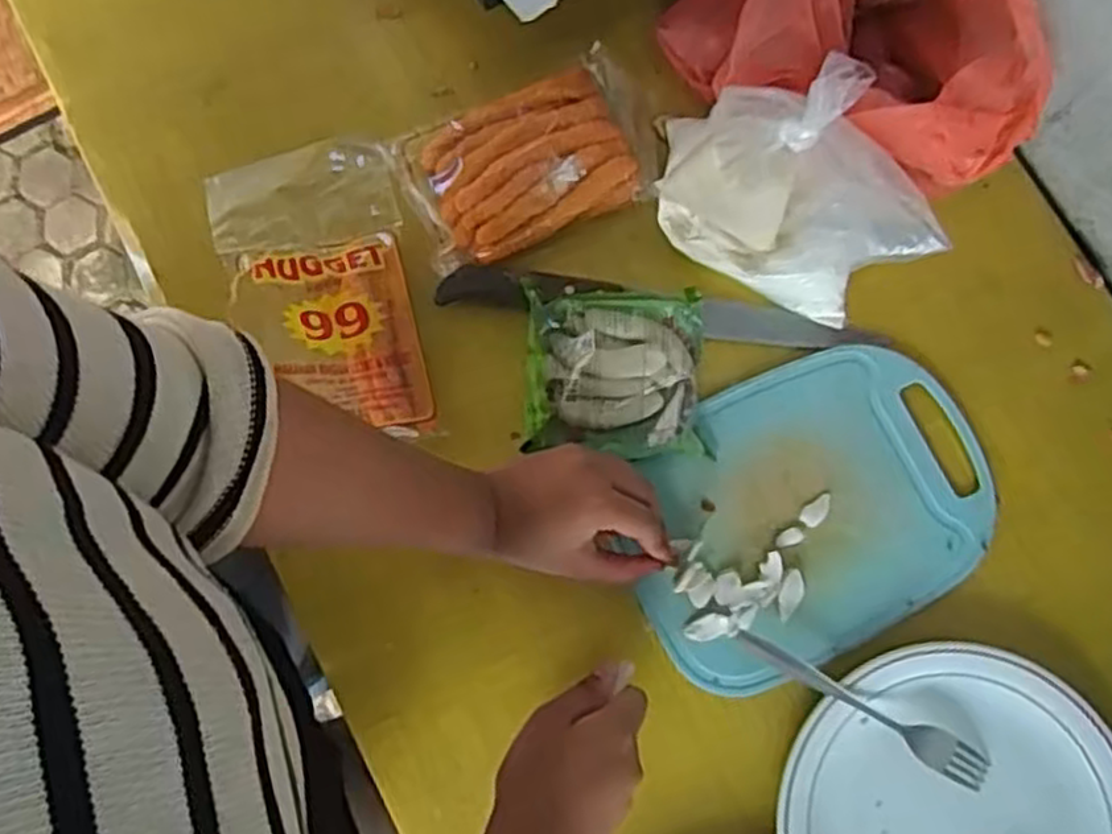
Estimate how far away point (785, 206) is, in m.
0.512
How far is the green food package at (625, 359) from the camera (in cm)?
59.3
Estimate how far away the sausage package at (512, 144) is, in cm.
62.5
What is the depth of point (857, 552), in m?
0.581
